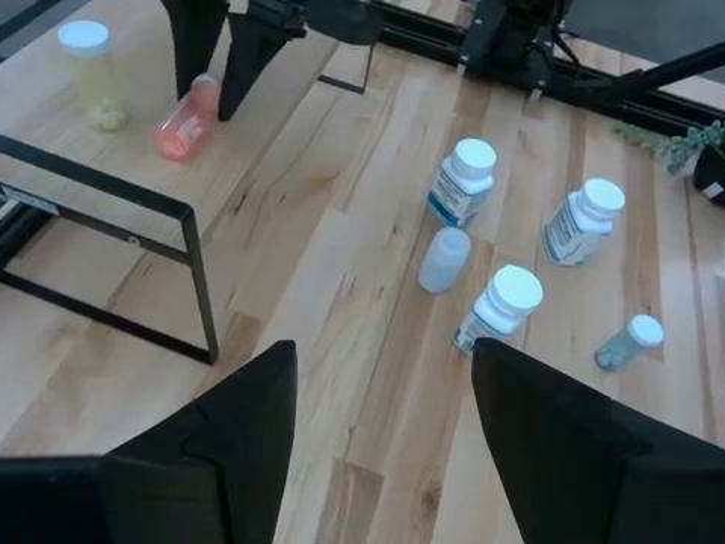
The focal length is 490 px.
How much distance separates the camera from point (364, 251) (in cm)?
48.2

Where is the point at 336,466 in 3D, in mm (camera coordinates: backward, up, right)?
(-363, -145, -20)

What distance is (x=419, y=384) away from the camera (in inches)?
16.24

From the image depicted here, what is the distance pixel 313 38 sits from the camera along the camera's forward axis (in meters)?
0.415

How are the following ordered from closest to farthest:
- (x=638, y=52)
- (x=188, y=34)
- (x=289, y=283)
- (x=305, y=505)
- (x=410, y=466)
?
(x=188, y=34)
(x=305, y=505)
(x=410, y=466)
(x=289, y=283)
(x=638, y=52)

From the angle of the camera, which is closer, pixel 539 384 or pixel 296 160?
pixel 539 384

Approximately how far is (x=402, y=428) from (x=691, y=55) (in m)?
0.588

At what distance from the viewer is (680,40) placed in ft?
9.339

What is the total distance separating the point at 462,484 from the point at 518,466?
317 mm

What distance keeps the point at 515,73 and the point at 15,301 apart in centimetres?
64.4

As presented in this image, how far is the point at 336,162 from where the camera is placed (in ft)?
1.794

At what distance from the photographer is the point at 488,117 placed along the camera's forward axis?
64.3 cm

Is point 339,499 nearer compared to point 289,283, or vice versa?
point 339,499

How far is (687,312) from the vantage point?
0.511 metres

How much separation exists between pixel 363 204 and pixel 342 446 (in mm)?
251

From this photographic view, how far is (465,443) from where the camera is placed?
39.1 centimetres

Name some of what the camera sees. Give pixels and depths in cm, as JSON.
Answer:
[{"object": "pale yellow bottle", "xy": [88, 68], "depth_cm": 27.7}]

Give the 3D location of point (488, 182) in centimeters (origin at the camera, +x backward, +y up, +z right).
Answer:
(-47.6, 8.6, 12.0)
